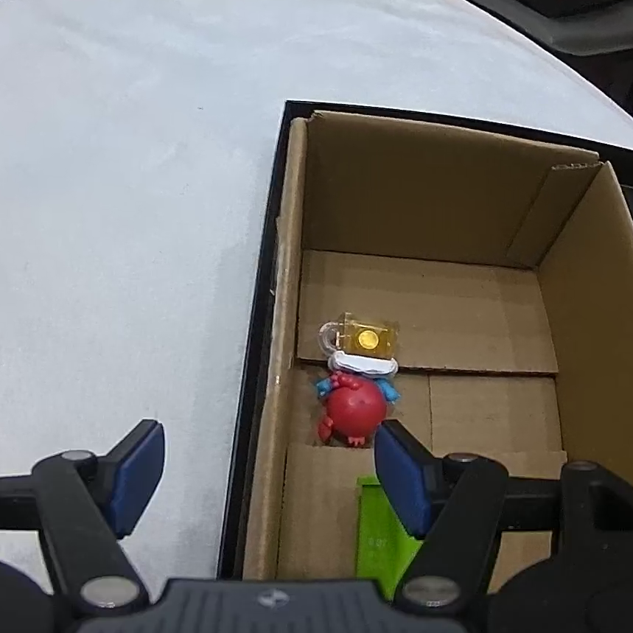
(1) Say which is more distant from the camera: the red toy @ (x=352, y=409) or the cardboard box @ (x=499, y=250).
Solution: cardboard box
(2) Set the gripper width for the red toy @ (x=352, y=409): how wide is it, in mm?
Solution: 27
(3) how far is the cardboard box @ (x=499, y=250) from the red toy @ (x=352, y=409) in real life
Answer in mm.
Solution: 123
